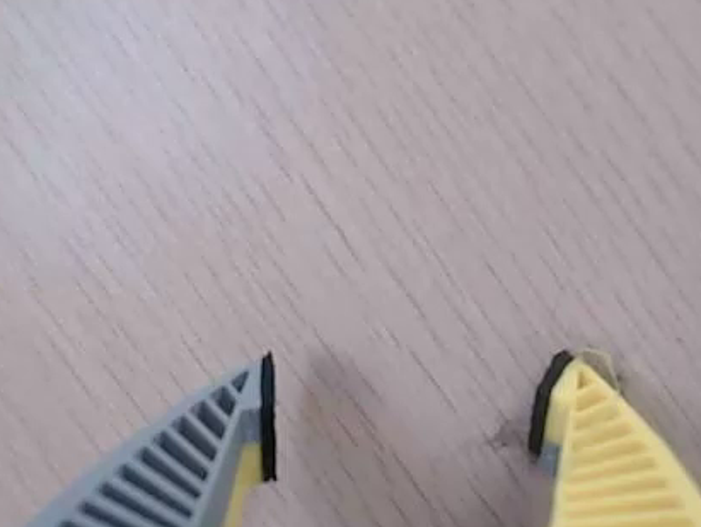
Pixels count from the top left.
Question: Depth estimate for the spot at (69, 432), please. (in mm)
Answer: ~133 mm

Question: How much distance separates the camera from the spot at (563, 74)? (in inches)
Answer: ~4.6 in

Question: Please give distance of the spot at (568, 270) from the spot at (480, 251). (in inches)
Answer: ~0.5 in

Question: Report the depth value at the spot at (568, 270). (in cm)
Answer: ~12.0 cm

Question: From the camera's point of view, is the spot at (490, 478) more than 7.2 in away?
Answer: no

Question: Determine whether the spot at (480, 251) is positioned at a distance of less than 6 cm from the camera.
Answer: no

